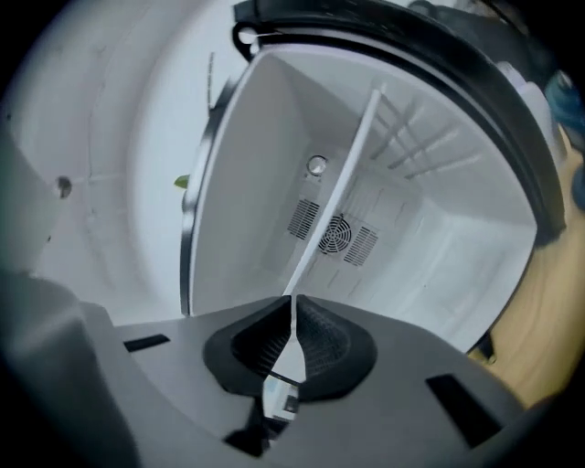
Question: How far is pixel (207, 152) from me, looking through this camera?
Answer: In this image, the depth of pixel (207, 152) is roughly 10.3 cm.

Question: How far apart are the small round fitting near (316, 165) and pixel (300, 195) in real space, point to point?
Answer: Pixel (300, 195) lies at a distance from the small round fitting near (316, 165) of about 6.9 cm.

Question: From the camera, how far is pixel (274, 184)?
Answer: The depth of pixel (274, 184) is 23.0 cm.

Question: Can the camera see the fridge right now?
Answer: yes

